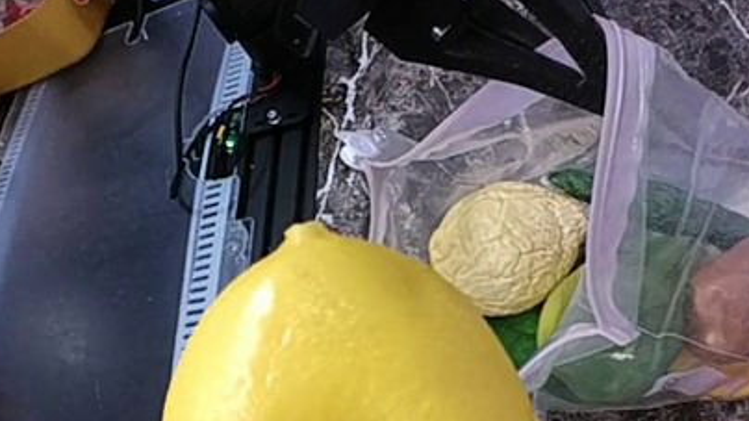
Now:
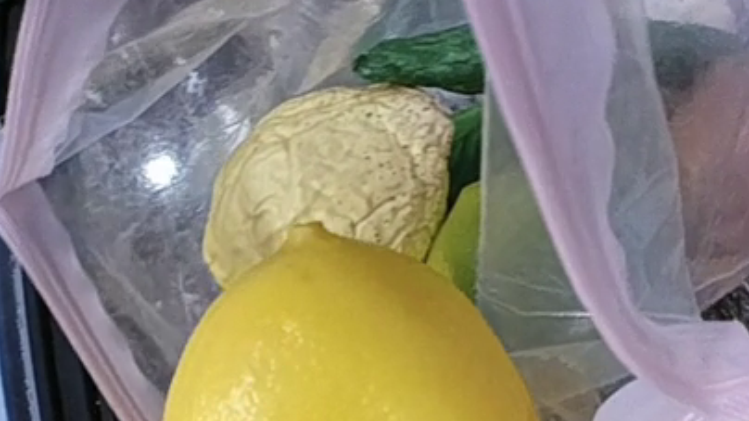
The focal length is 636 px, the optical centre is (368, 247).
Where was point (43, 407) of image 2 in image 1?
out of view
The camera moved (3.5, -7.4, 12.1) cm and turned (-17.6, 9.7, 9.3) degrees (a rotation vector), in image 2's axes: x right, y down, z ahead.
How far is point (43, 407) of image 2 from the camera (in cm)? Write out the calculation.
Match in image 1: out of view, so can't triangulate
Estimated depth ≈ 35.0 cm
